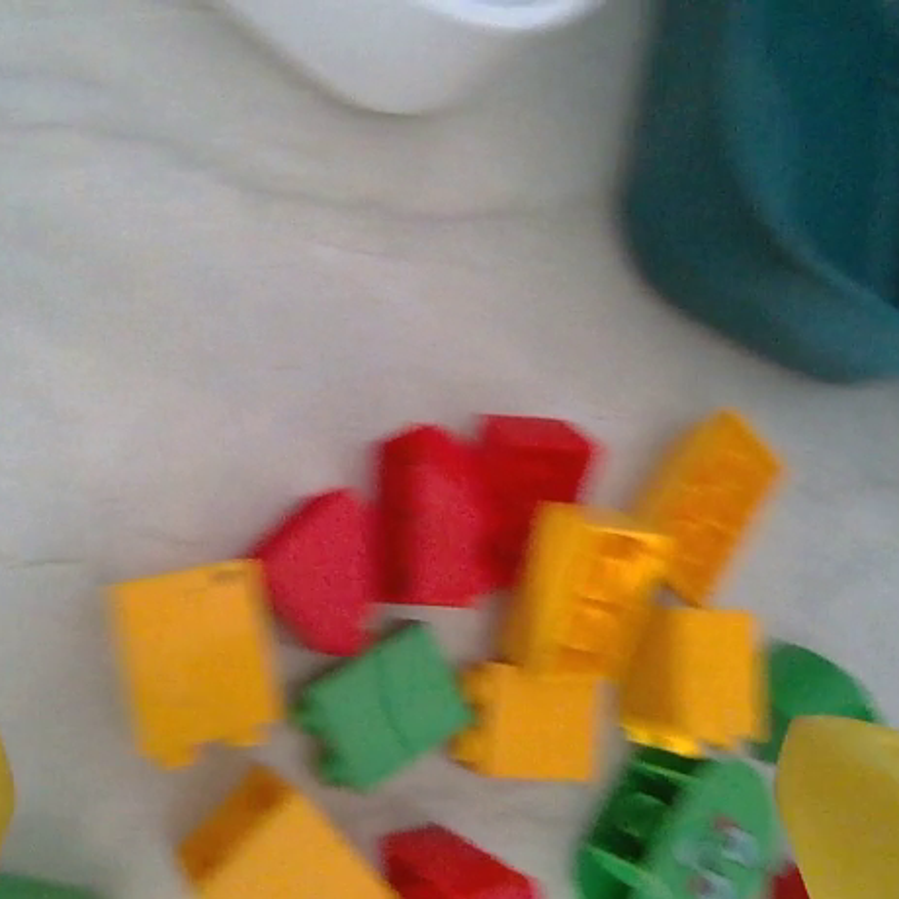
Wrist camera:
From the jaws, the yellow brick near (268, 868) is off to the left as seen in the photo.
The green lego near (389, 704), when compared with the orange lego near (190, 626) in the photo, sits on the right.
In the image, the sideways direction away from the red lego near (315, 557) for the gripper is right.
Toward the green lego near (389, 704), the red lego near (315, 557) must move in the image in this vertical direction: down.
